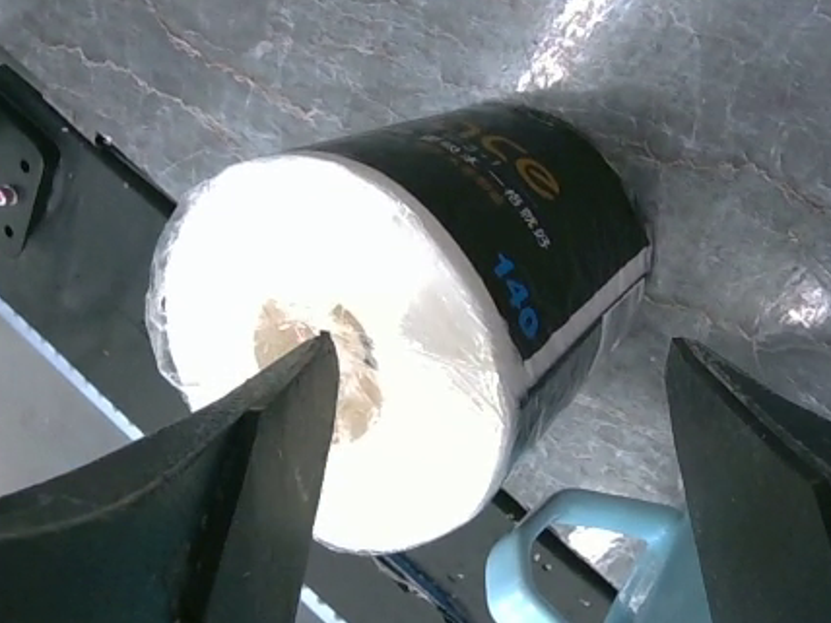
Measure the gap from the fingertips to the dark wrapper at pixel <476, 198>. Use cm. 4.1 cm
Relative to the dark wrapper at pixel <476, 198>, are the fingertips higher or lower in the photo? lower
